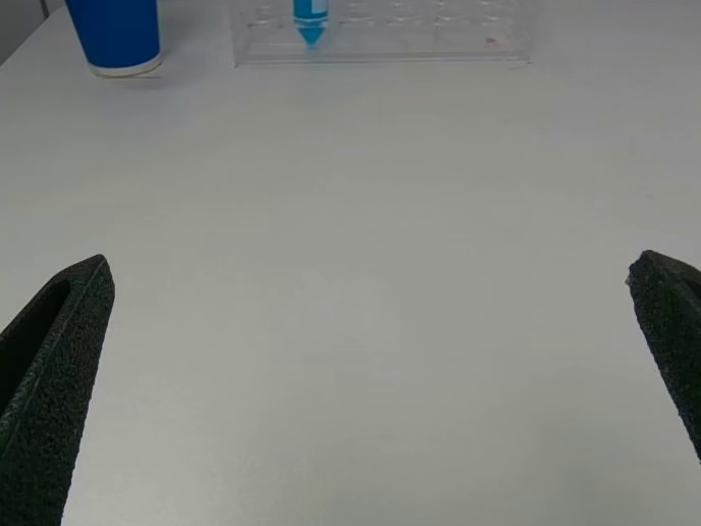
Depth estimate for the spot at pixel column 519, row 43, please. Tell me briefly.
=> Looks like 54.8 cm.
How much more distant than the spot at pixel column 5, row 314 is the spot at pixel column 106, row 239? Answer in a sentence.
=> The spot at pixel column 106, row 239 is farther by 4.7 cm.
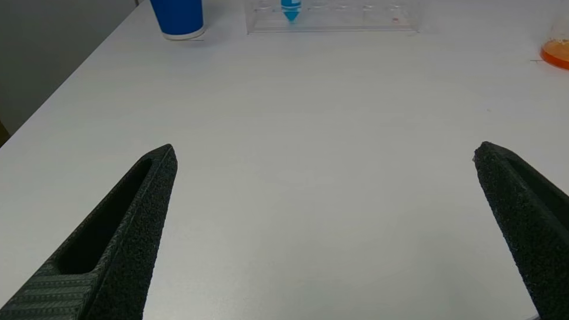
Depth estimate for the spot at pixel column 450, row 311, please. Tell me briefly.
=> Looks like 21.7 cm.
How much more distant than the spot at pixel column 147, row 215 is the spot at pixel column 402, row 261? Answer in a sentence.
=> The spot at pixel column 402, row 261 is farther by 14.6 cm.
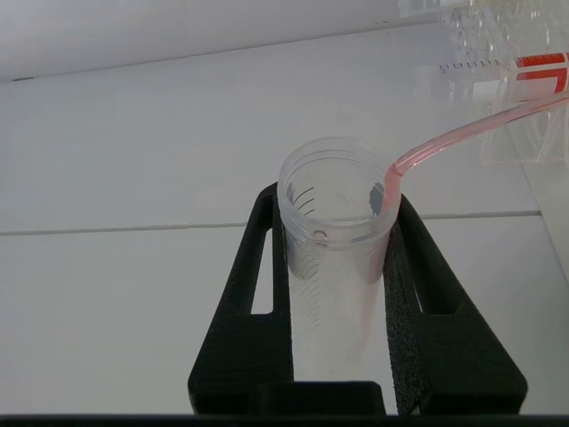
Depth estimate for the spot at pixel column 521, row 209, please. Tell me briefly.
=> Looks like 37.1 cm.
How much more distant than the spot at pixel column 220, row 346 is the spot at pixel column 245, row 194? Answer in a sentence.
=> The spot at pixel column 245, row 194 is farther by 36.9 cm.
